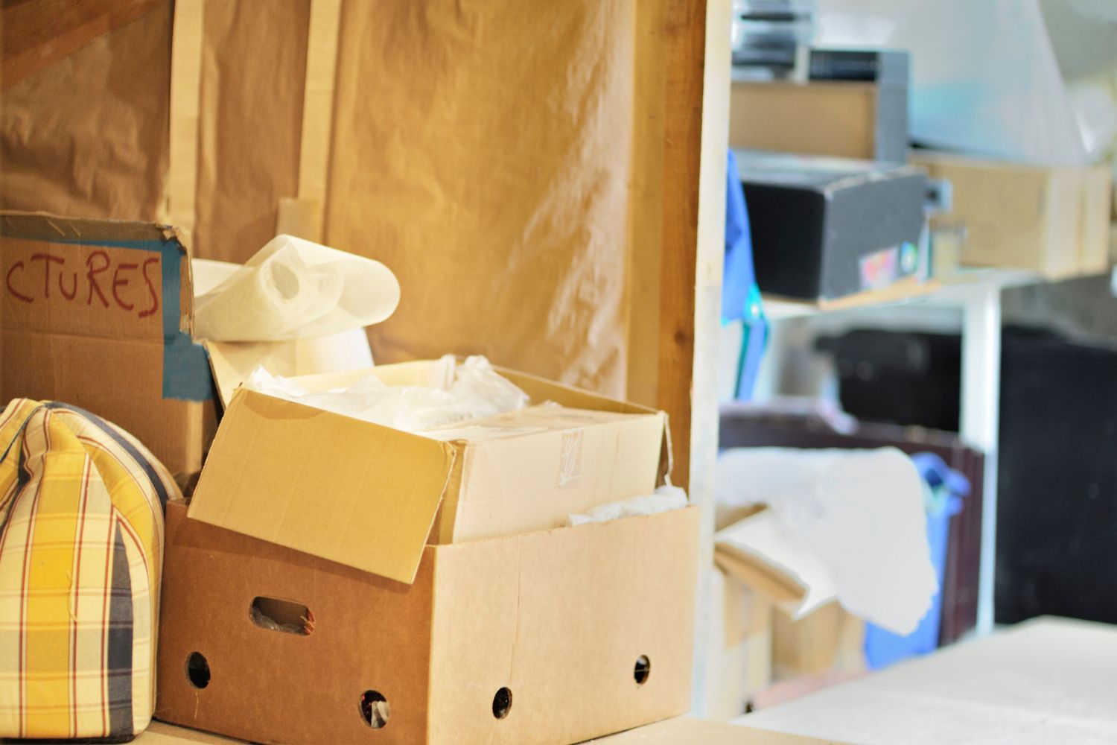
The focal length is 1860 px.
The spot at 1001,263 lies at roughly 2.8 meters from the camera.
The z-distance from the camera to the box flap @ 294,480 is 1.6 meters.
In this image, the white painted post @ 984,422 is behind the open cardboard box @ 421,471 by roughly 1.4 meters.
The white tissue paper @ 408,400 is at a depth of 1.7 meters.
In camera coordinates, the spot at 467,30 has a depth of 1.9 meters.
